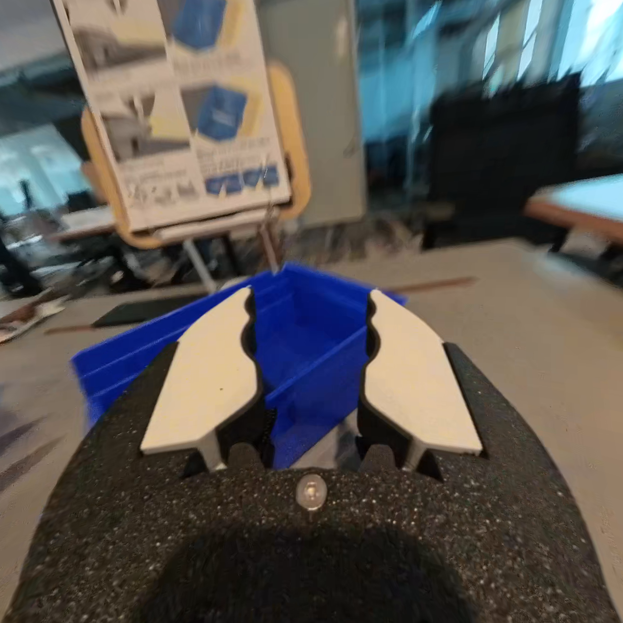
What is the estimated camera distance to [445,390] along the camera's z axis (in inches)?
2.88

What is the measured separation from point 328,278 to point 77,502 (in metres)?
0.295

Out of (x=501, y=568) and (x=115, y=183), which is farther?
(x=115, y=183)

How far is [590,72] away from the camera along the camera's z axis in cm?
325.7

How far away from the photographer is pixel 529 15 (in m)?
3.480

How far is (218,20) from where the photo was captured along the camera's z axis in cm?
38.6

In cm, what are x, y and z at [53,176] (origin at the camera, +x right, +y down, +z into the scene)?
(-376.1, -196.9, 380.8)

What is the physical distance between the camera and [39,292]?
3071 mm

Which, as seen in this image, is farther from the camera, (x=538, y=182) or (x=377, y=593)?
(x=538, y=182)

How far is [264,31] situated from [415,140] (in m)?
2.089

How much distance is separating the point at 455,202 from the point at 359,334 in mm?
982

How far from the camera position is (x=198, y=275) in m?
2.684

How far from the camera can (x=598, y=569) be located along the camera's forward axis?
0.140 feet

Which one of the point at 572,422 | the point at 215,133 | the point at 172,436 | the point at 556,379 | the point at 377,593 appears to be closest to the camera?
the point at 377,593

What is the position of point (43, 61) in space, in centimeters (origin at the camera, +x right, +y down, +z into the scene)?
(-317.5, -296.0, 309.5)

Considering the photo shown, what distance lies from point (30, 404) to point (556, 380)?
0.672 metres

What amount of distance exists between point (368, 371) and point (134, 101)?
0.560m

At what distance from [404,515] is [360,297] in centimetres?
26.1

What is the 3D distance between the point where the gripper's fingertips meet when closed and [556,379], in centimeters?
28.2

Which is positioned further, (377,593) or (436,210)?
(436,210)

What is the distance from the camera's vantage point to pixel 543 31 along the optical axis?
3.531 m

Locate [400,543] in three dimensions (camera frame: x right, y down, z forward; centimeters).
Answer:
(1.4, 3.7, 4.2)

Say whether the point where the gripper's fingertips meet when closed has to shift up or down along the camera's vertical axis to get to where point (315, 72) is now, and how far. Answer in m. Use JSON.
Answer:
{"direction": "up", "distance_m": 2.711}

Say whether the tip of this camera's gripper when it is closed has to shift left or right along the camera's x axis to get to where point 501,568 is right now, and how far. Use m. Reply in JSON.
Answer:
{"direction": "right", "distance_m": 0.029}

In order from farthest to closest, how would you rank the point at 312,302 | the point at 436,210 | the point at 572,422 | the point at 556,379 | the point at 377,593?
1. the point at 436,210
2. the point at 312,302
3. the point at 556,379
4. the point at 572,422
5. the point at 377,593

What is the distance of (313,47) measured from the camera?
286.9 cm

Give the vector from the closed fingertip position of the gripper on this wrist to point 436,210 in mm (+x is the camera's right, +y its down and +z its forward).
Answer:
(357, -277, 603)
